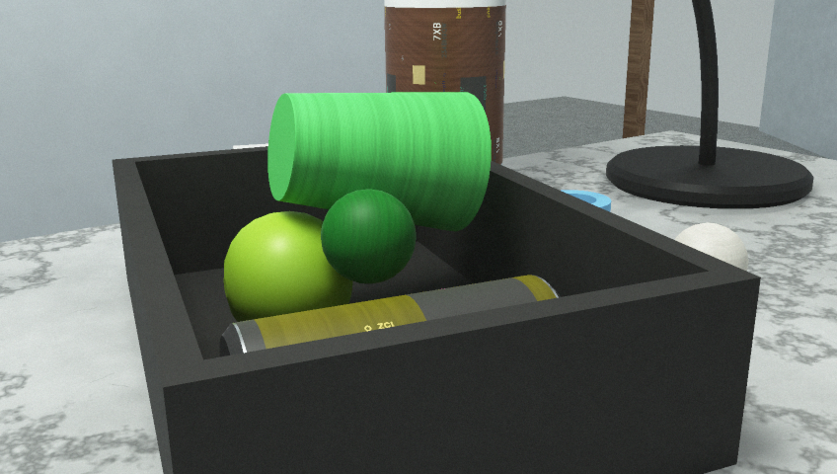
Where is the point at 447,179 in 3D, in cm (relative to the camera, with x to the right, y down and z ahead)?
(1.4, -2.7, 38.1)

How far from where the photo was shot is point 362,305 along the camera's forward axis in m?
0.309

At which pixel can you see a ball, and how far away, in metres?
[368,236], 0.345 metres

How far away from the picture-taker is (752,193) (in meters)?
0.624

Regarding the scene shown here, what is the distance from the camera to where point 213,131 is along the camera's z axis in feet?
3.233

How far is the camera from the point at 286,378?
0.222 metres

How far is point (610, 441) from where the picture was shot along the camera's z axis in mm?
276

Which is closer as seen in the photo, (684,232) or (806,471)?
(806,471)

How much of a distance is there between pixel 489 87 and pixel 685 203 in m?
0.191

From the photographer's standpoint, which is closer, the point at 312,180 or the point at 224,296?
the point at 312,180

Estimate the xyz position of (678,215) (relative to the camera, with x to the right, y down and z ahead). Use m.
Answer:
(0.198, -0.016, 0.616)

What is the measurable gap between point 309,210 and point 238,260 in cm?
14.9

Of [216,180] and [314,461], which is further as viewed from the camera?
[216,180]

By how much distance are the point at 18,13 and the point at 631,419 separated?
0.797 metres

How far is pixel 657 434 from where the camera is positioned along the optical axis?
0.931ft

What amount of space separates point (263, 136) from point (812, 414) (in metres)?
0.800

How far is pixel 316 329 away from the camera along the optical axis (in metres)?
0.292

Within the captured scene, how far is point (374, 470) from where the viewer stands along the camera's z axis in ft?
0.795
